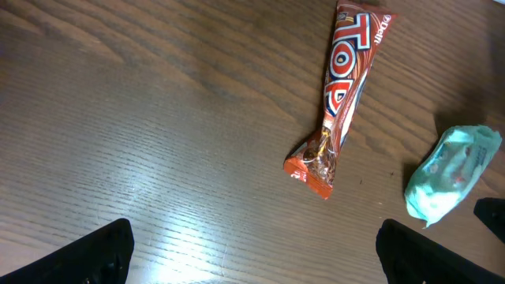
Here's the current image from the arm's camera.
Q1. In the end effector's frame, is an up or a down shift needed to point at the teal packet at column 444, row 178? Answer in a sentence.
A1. In the gripper frame, the vertical direction toward the teal packet at column 444, row 178 is down.

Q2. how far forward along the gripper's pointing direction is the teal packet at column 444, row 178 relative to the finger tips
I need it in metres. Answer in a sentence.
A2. Depth-wise, along the approach, the teal packet at column 444, row 178 lies in front of the fingers by 0.143 m.

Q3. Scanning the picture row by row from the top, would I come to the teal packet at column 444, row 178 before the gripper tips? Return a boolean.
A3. True.

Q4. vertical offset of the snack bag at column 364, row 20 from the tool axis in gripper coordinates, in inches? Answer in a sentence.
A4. For the arm to point straight at the snack bag at column 364, row 20, its up/down shift in the end effector's frame is 2.8 in up.

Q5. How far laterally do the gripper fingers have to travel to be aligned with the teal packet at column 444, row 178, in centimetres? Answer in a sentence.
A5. The lateral shift required before the jaws line up with the teal packet at column 444, row 178 is 19.1 cm right.

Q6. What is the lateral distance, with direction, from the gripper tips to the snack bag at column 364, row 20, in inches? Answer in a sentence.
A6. The off-center distance of the snack bag at column 364, row 20 from the gripper centerline is 3.6 in right.

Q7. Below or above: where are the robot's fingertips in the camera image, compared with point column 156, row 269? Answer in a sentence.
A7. The robot's fingertips appear above point column 156, row 269 in the camera image.

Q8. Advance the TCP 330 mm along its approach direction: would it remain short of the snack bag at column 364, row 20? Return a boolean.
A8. False

